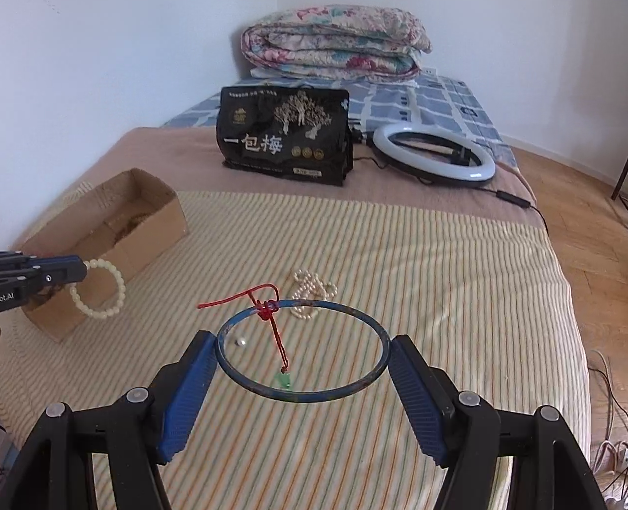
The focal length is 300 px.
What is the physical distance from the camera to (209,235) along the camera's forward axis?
0.397 metres

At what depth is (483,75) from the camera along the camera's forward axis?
3.960ft

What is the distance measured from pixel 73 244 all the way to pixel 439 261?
54.5cm

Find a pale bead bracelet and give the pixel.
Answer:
[98, 290]

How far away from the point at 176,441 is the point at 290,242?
12.80 inches

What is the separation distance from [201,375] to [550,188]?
1615mm

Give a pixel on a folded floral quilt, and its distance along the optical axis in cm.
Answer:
[335,41], 95.2 cm

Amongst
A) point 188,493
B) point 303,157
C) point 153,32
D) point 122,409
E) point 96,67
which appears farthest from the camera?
point 153,32

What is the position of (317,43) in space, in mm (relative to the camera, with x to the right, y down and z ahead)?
(23, -821, 974)

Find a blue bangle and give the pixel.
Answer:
[302,349]

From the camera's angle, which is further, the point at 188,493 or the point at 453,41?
the point at 453,41

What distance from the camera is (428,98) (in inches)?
36.67

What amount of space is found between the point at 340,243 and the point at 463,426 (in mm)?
320

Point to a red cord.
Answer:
(274, 334)

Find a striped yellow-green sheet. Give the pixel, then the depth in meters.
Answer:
(396, 260), 0.355 meters

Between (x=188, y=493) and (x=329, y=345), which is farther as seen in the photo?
(x=329, y=345)

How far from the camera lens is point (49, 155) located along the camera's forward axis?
461 mm

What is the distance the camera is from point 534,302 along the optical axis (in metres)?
0.300

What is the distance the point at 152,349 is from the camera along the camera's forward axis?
0.274 metres

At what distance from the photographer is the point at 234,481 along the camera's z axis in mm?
190

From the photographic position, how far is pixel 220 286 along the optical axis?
1.091 ft

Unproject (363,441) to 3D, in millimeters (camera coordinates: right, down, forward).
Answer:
(43, 155, 217)
